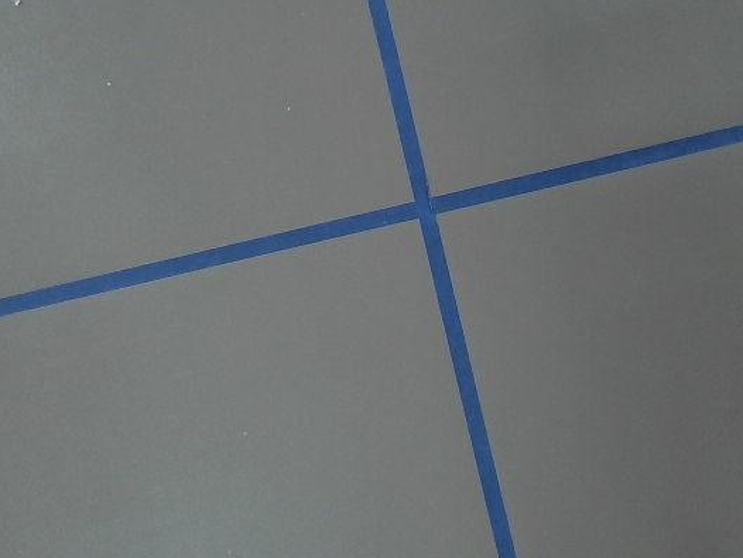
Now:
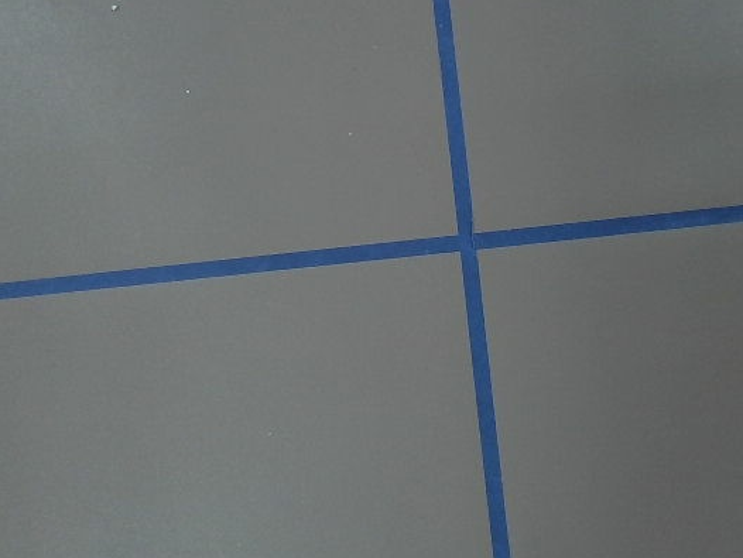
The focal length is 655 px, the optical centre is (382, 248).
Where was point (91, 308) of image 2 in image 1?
[36, 328]
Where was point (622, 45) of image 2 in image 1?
out of view
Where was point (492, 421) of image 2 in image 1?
[473, 388]
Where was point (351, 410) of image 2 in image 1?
[326, 397]
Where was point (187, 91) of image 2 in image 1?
[108, 84]
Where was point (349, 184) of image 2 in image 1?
[294, 162]
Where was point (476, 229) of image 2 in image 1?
[433, 193]
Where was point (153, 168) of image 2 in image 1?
[83, 171]
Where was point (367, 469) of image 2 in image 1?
[351, 455]
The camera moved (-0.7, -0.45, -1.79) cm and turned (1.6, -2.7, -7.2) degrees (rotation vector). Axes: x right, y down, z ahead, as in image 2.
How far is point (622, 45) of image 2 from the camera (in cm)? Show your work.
Match in image 1: out of view, so can't triangulate
Estimated depth ≈ 39.0 cm
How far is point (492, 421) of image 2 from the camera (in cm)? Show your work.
Match in image 1: (473, 388)
Lens distortion: small
With the camera's turn undone = (473, 388) rotated by (-1.6, 2.7, 7.2) degrees = (486, 421)
Parallax in x = 486 − 492 = -6 px, too small to triangulate
Estimated depth ≈ 38.8 cm
